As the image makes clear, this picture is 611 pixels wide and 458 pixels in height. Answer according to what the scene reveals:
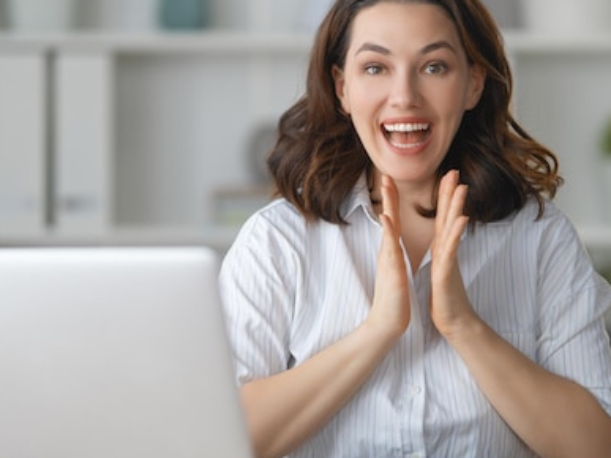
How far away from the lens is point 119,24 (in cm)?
417

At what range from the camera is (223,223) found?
4.06 metres

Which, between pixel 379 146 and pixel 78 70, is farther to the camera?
pixel 78 70

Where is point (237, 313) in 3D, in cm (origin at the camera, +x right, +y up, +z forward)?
(-9, -11, 204)

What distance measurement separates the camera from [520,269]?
2.11m

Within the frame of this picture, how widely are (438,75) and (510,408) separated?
0.45 meters

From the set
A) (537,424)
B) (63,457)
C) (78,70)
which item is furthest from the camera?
(78,70)

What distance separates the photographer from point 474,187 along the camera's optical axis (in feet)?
7.00

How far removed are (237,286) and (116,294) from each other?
693 millimetres

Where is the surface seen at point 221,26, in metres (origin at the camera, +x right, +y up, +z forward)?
(-0.22, 0.53, 4.19)

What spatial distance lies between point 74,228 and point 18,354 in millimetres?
2580

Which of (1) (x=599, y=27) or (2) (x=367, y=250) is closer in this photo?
(2) (x=367, y=250)

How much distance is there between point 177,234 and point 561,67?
109cm

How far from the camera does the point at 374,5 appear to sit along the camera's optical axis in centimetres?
210

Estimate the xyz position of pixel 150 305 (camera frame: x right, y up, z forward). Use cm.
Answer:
(-13, -6, 137)

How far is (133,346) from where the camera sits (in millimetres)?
1382

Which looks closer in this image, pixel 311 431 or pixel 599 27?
pixel 311 431

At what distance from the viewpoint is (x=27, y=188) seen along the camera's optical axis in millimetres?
3986

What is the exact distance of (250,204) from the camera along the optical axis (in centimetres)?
405

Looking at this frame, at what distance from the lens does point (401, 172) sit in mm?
2069

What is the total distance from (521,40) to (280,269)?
2.07 metres

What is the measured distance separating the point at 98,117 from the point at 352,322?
2091 mm

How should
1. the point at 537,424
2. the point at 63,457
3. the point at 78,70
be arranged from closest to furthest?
the point at 63,457
the point at 537,424
the point at 78,70
